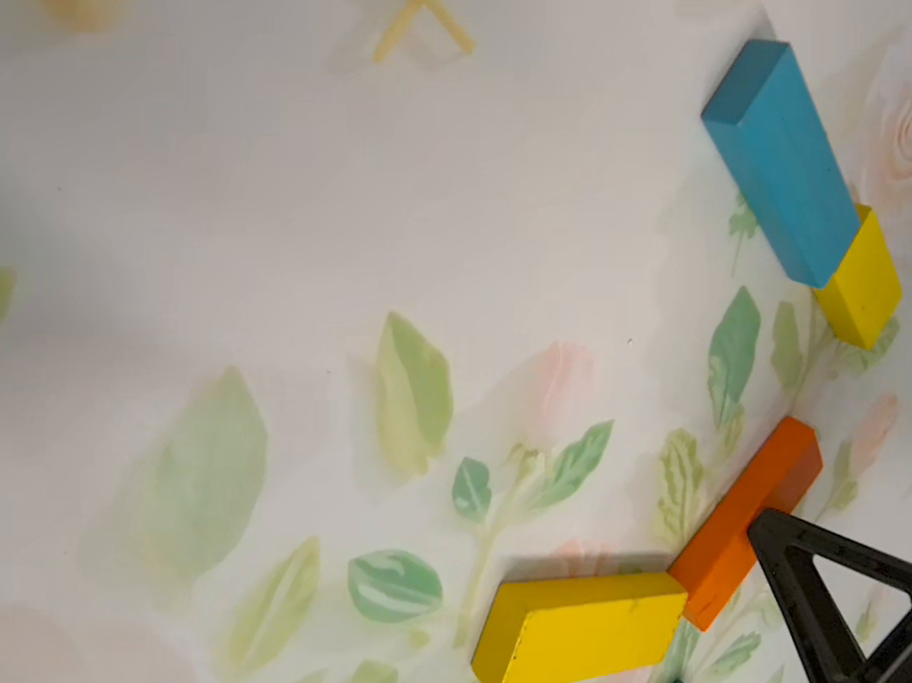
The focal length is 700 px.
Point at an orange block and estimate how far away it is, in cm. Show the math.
Location: (717, 560)
Edges: (685, 603), (812, 428)
Span in the image = √((812 - 685)² + (603 - 428)²) = 216 px
Actual span ≈ 8.9 cm
Depth = focal length × actual span / span in the image = 700 × 8.9 / 216 = 28.8 cm
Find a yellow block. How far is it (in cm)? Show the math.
Location: (564, 630)
Edges: (575, 578), (582, 679)
Span in the image = √((582 - 575)² + (679 - 578)²) = 101 px
Actual span ≈ 3.5 cm
Depth = focal length × actual span / span in the image = 700 × 3.5 / 101 = 24.3 cm
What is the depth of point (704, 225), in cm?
22.4
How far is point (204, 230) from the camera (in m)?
0.132
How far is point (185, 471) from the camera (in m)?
0.145
